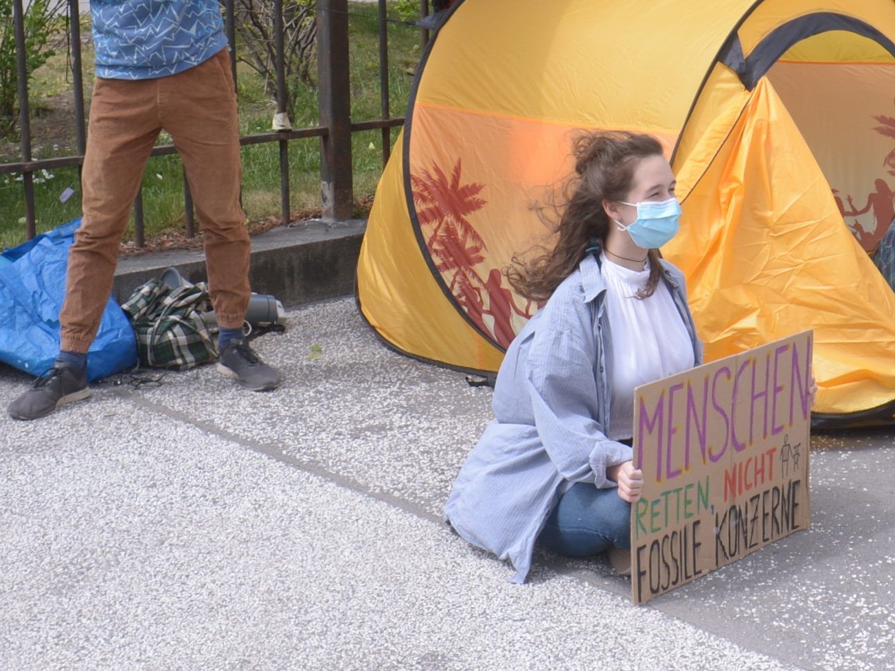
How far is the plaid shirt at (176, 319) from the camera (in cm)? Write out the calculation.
Edges: (170, 268), (170, 369)
Real span ≈ 30.9 cm
Span in the image = 369 - 268 = 101 px
Focal length ≈ 1920 px
Distance = focal length × real span / span in the image = 1920 × 30.9 / 101 = 587.4 cm
